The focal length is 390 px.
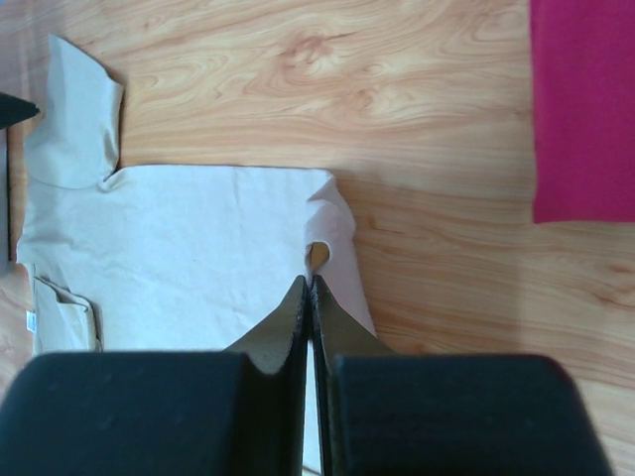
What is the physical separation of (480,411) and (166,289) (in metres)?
0.371

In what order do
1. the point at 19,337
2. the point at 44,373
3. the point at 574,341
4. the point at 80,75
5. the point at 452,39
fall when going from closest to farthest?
the point at 44,373, the point at 574,341, the point at 452,39, the point at 80,75, the point at 19,337

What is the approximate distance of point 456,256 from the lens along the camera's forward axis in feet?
0.692

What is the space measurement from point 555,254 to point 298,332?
5.93 inches

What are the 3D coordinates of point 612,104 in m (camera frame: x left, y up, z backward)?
(-0.118, 0.052, -0.149)

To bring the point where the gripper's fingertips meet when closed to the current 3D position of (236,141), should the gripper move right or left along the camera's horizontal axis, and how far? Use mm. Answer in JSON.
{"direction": "left", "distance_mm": 59}

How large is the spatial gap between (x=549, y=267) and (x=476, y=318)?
0.045 m

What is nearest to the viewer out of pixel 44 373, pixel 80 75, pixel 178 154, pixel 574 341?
pixel 44 373

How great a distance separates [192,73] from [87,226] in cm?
24.2

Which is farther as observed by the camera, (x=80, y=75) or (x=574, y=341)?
(x=80, y=75)

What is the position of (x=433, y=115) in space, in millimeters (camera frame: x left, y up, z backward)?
(-66, 67, -212)

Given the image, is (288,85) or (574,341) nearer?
(574,341)

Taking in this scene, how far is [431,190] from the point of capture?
0.709 ft

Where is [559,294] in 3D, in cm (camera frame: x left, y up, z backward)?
(-11.9, -2.8, -18.4)

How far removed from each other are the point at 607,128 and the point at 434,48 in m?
0.098

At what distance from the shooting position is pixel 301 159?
0.874 ft

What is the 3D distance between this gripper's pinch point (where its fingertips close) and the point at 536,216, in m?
0.106

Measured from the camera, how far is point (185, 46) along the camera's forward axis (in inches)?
12.85

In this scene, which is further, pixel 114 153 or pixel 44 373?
pixel 114 153

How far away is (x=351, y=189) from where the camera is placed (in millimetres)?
245

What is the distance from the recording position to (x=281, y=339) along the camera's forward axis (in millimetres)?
89

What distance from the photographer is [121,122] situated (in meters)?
0.393

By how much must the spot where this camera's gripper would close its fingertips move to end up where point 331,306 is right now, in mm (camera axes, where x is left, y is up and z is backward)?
(-7, 0, 36)

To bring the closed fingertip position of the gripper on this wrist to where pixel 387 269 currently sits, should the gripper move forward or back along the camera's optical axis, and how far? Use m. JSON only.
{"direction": "forward", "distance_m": 0.086}

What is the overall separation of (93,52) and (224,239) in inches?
11.01

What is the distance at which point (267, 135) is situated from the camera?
28.2 centimetres

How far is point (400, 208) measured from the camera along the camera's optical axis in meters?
0.228
